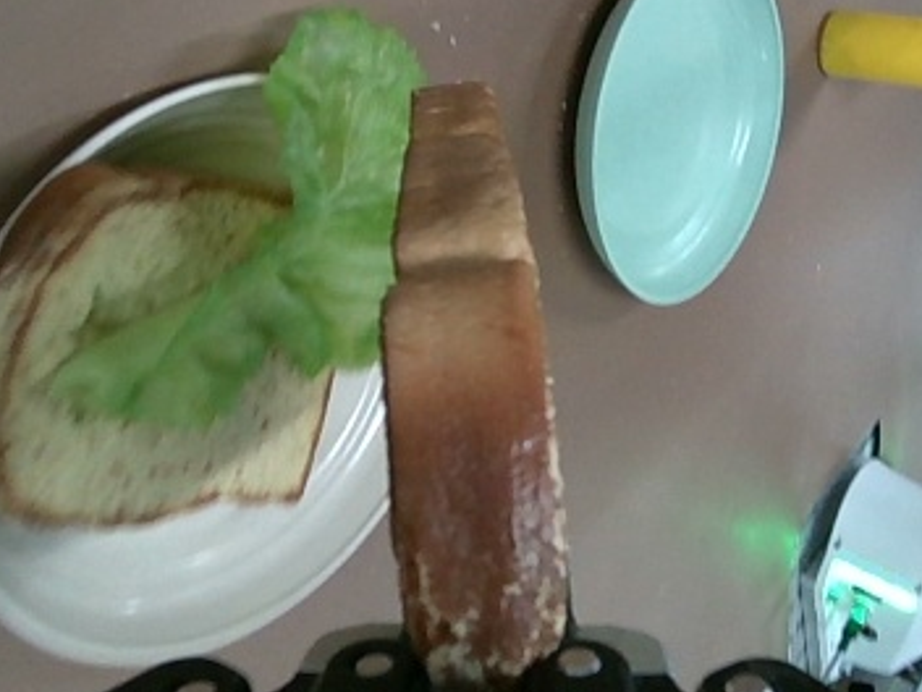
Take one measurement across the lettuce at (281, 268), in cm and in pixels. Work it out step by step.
Real size ≈ 15.1 cm
Edges: (174, 425), (420, 69)
Apparent size = √((420 − 174)² + (425 − 69)²) = 433 px
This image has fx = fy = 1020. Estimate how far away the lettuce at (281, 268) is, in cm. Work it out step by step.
Depth = focal length × real size ÷ apparent size = 1020 × 15.1 ÷ 433 = 35.6 cm
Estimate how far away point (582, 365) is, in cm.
57.4
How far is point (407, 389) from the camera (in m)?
0.122
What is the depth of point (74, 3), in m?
0.306
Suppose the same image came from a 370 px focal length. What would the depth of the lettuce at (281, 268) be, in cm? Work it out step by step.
Depth = focal length × real size ÷ apparent size = 370 × 15.1 ÷ 433 = 12.9 cm
